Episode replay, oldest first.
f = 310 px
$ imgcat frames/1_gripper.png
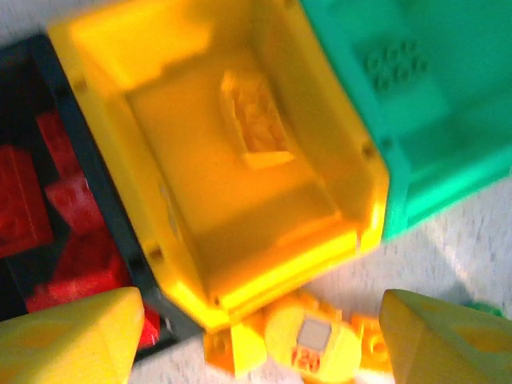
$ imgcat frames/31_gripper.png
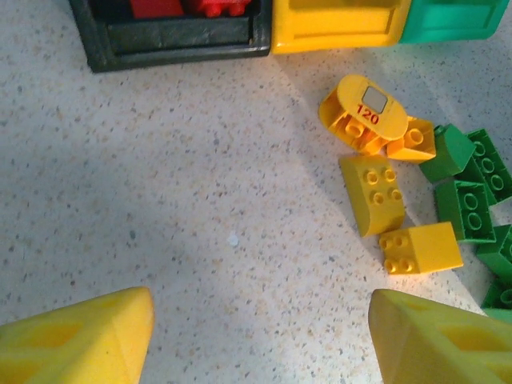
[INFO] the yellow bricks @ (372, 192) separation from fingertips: 0.160 metres.
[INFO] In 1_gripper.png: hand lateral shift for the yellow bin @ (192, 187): 0.049 metres to the left.
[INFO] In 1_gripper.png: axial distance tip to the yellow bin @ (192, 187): 0.130 metres.
